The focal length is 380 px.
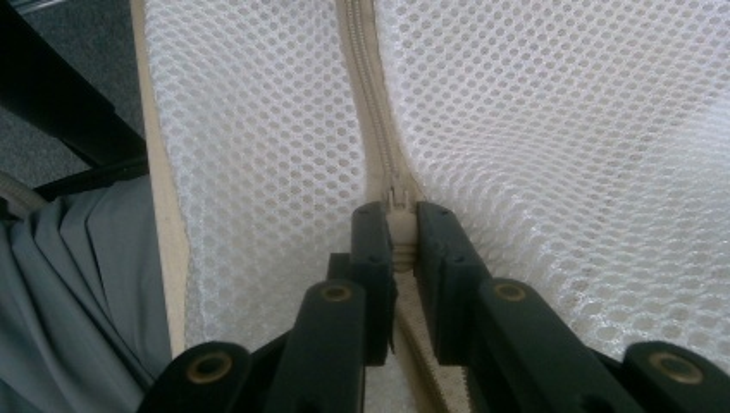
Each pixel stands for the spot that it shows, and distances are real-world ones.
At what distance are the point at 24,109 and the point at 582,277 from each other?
367mm

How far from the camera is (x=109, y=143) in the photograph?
335mm

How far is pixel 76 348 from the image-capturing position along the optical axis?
18.3 cm

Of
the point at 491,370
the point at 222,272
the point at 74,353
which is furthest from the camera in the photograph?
the point at 74,353

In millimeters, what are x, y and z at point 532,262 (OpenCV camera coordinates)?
(42, 14, 93)

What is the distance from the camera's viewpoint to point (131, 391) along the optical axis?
17.8cm

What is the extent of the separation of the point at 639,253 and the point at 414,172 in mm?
70

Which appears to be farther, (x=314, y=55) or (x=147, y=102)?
(x=147, y=102)

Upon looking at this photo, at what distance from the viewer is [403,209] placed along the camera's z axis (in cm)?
9.2

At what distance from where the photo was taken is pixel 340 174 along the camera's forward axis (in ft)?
0.317

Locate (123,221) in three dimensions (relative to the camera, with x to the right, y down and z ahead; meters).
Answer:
(-0.133, 0.008, 0.205)

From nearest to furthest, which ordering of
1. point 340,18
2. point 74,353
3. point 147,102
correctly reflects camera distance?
1. point 340,18
2. point 147,102
3. point 74,353

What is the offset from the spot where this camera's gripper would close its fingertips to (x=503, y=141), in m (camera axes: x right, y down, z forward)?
(0.036, -0.027, 0.009)

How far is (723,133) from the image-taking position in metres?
0.114

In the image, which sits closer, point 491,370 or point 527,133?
point 491,370

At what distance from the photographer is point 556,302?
92mm

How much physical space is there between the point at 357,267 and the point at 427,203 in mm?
29

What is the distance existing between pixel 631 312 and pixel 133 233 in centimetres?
22.1

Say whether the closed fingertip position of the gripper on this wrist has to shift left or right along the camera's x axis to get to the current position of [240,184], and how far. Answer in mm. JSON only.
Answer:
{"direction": "left", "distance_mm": 40}

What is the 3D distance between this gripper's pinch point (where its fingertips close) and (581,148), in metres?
0.068

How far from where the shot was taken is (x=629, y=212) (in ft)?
0.370

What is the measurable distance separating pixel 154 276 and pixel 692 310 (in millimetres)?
218

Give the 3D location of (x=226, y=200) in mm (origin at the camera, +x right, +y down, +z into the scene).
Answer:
(-34, -1, 93)

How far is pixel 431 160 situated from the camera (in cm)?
10.0

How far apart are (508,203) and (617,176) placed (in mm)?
50

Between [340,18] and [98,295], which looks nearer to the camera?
[340,18]

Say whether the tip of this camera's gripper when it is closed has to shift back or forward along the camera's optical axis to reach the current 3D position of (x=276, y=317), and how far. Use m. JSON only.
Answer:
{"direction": "back", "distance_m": 0.025}
